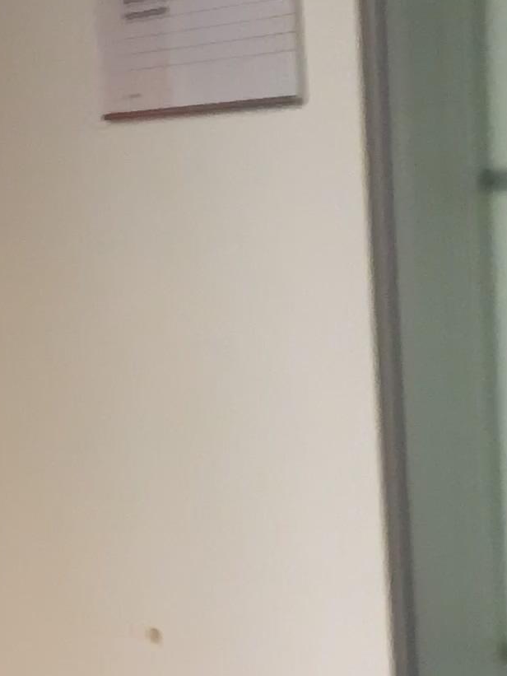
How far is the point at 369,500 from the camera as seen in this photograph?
3.03 ft

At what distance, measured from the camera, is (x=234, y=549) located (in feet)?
3.38

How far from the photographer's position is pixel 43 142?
1.12 meters

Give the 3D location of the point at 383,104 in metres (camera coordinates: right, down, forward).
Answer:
(0.08, -0.15, 0.87)

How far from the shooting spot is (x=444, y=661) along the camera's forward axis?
95cm

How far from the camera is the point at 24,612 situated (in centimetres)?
125

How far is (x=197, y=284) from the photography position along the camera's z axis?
101cm

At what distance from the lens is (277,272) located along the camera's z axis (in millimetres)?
949

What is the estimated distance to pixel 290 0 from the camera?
2.95 ft

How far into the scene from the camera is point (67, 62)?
108 cm
